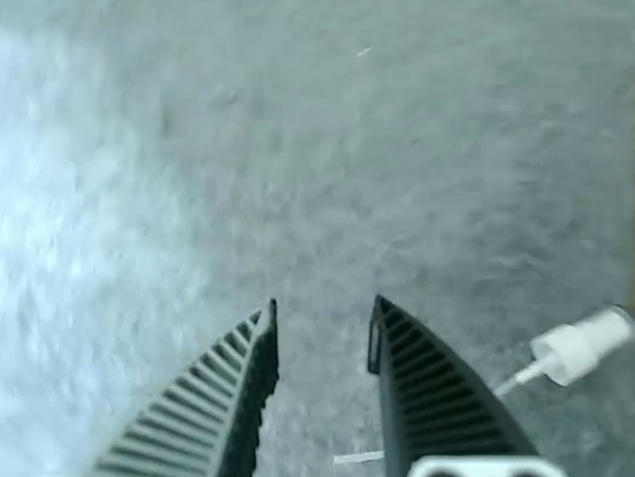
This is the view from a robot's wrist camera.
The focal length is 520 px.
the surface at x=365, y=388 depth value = 253 millimetres
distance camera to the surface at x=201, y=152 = 313 millimetres
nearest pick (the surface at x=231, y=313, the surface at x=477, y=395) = the surface at x=477, y=395
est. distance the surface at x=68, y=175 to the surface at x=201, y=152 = 82 millimetres
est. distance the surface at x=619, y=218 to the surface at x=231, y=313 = 211 millimetres
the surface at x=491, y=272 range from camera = 267 millimetres
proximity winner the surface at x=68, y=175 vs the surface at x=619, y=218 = the surface at x=619, y=218
